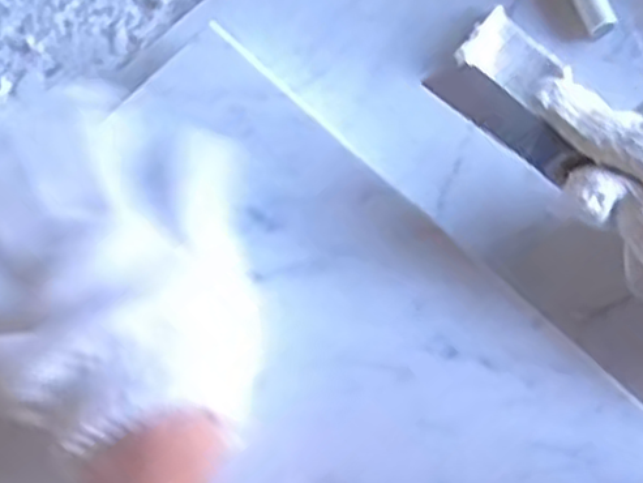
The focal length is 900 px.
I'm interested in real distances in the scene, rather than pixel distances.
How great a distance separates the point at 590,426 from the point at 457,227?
0.104m

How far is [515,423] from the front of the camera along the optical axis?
36.7 cm

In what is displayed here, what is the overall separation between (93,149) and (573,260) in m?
0.214

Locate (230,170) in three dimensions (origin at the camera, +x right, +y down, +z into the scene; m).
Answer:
(-0.038, -0.031, 0.403)

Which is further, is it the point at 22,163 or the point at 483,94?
the point at 22,163

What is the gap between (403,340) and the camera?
1.254ft

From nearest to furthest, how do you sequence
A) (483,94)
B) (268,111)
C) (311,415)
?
(483,94) < (311,415) < (268,111)

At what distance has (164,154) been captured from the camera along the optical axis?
40.1cm

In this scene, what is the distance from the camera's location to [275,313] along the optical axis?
0.389 metres

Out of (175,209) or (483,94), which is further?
(175,209)

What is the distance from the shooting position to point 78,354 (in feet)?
1.194

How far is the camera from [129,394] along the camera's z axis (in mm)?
346

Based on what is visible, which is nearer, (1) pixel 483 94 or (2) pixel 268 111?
(1) pixel 483 94

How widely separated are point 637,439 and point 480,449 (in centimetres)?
6.6

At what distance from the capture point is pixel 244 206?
400 mm

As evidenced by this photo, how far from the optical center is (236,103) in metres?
0.421

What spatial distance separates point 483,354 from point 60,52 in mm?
272

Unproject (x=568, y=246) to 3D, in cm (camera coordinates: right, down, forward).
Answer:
(11.2, 0.2, 39.7)

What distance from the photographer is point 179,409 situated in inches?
13.70

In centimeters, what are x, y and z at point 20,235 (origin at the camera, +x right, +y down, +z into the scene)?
(-12.0, -0.2, 39.6)

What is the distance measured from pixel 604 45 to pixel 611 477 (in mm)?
209

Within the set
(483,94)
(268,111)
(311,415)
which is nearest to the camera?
(483,94)

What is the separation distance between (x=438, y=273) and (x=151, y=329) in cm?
11.9
